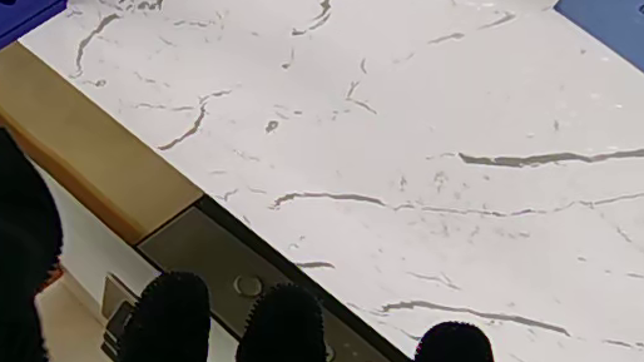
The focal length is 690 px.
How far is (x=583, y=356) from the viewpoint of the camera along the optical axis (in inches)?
10.98

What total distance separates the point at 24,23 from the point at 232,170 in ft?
0.533

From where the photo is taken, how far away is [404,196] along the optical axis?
0.304m

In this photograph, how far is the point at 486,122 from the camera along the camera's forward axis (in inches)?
9.55

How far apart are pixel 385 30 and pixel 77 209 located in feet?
1.783

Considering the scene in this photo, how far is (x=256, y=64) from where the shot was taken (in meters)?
0.327

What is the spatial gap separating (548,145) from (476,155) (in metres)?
0.032

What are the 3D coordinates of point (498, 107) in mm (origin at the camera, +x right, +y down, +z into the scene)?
(57, -23, 235)

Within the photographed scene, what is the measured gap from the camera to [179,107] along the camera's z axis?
0.421m

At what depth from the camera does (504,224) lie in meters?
0.267

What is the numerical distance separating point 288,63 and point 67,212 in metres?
0.479

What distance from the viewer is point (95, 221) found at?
695 mm

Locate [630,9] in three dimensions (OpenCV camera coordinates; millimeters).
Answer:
(68, -38, 164)

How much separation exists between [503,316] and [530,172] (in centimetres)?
8.8

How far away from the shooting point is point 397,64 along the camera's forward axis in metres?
0.257

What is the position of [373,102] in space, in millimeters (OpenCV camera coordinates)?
(20, -31, 279)

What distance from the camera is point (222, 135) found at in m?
0.403
